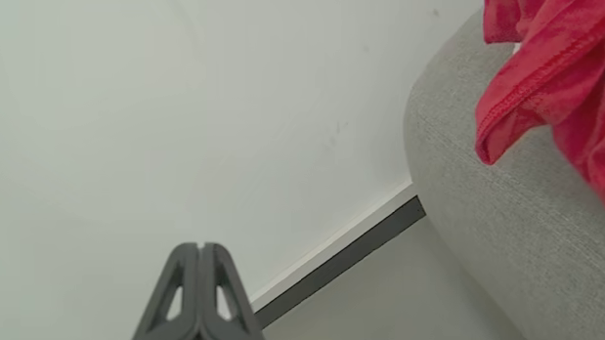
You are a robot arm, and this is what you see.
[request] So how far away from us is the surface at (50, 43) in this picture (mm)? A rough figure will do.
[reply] 548 mm
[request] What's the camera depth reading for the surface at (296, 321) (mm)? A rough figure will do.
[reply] 783 mm
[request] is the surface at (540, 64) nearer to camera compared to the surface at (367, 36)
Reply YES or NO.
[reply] YES
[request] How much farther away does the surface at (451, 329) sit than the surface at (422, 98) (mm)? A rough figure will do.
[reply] 205 mm
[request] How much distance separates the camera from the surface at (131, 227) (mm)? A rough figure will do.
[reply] 674 mm
